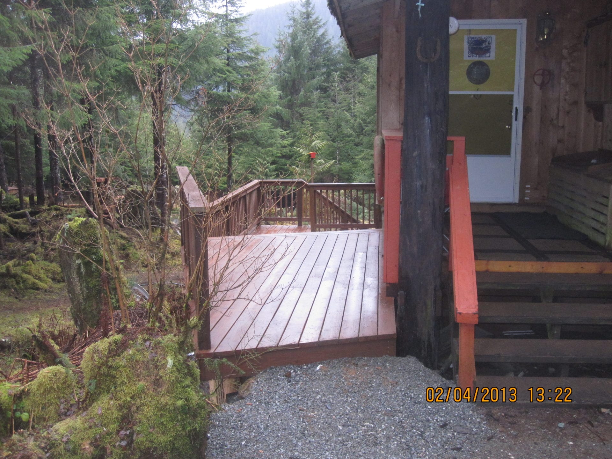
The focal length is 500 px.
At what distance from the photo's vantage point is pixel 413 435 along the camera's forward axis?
8.45 feet

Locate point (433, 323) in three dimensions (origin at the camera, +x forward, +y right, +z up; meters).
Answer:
(3.35, 0.86, -0.63)

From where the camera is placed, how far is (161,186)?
9.23 meters

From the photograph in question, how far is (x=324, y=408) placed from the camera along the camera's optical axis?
9.12ft

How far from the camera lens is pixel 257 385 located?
304 cm

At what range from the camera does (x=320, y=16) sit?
32.0m

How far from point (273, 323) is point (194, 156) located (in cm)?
139

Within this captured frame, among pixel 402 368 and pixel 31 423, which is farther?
pixel 402 368

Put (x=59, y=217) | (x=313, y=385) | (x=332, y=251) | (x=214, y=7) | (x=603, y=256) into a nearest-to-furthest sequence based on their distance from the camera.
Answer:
(x=313, y=385), (x=603, y=256), (x=332, y=251), (x=59, y=217), (x=214, y=7)

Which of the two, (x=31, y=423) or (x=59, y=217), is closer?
(x=31, y=423)

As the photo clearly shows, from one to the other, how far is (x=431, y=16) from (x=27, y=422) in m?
3.11

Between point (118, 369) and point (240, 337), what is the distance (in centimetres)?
122

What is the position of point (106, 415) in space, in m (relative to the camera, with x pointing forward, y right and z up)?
(2.08, -0.83, -0.78)

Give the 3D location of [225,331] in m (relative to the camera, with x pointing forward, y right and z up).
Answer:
(3.43, -0.55, -0.71)

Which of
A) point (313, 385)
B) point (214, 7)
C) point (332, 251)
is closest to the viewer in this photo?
point (313, 385)

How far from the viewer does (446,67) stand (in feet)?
10.4

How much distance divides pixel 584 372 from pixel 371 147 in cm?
2060

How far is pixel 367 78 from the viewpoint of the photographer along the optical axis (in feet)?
76.5

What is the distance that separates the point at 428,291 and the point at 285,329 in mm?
1008

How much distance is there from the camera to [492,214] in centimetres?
548

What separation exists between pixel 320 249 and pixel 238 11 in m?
13.6

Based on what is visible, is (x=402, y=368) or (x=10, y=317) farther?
(x=10, y=317)

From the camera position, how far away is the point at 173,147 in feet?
12.3
